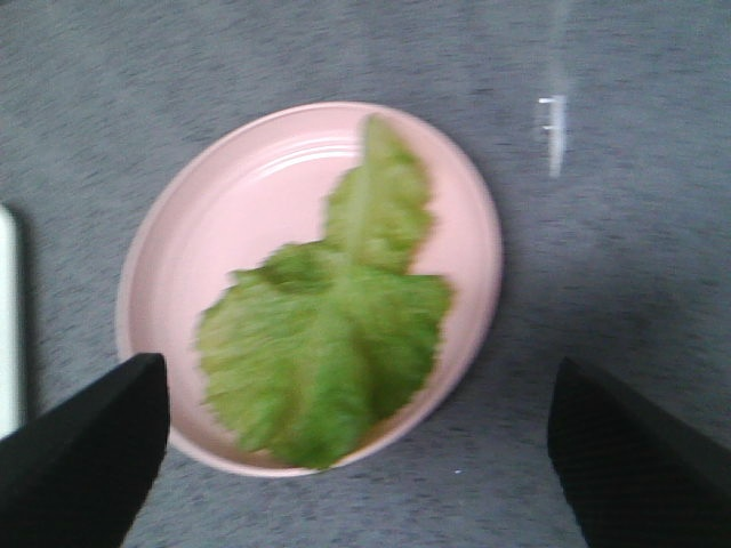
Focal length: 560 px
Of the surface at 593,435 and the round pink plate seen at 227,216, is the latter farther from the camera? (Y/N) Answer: Y
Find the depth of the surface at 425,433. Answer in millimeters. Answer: 274 millimeters
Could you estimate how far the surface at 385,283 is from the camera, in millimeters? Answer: 279 millimeters
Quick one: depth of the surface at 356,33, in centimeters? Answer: 38.1 centimeters
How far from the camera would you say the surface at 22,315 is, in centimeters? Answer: 35.0 centimeters
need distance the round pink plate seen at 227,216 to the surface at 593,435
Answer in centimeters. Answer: 27.3 centimeters
